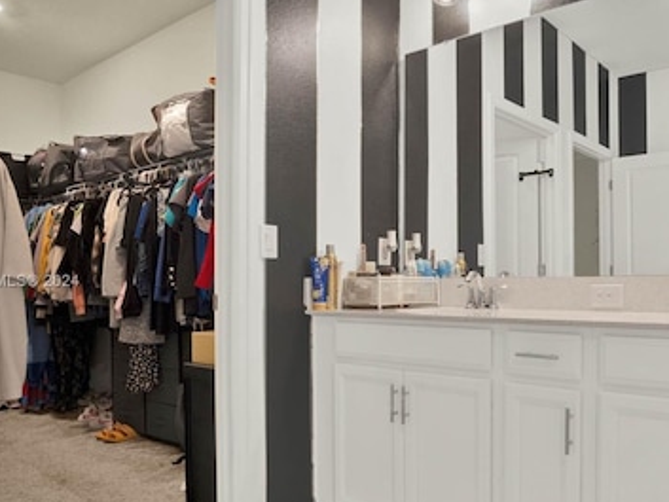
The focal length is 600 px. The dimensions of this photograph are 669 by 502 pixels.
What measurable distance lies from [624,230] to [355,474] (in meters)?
1.40

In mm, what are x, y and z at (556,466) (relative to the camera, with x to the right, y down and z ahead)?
(657, 644, 1681)

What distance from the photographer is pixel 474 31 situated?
107 inches

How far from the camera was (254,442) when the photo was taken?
92.5 inches

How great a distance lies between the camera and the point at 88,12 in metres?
4.65

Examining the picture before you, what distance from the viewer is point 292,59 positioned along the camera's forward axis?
256 centimetres

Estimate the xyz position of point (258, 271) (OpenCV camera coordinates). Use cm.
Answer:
(-27, 8, 239)

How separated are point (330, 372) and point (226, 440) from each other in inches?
18.1

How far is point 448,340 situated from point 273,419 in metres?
0.81

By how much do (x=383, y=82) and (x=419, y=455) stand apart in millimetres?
1768

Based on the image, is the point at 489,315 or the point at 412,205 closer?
the point at 489,315

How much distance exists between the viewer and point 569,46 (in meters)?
2.36

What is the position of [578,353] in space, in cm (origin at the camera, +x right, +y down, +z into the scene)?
(71, 30, 165)

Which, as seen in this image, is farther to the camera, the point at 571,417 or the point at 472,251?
the point at 472,251

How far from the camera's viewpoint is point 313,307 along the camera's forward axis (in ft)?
8.23

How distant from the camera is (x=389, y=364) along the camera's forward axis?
7.23 ft

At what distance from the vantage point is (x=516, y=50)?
2559mm

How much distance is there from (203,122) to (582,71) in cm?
225

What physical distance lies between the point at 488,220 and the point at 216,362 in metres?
1.27

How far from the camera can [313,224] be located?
8.48 feet

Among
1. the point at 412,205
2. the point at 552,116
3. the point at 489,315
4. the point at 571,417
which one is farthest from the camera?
the point at 412,205

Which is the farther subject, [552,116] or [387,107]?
[387,107]

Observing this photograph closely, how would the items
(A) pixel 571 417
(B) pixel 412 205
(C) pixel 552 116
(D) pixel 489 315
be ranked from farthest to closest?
(B) pixel 412 205, (C) pixel 552 116, (D) pixel 489 315, (A) pixel 571 417
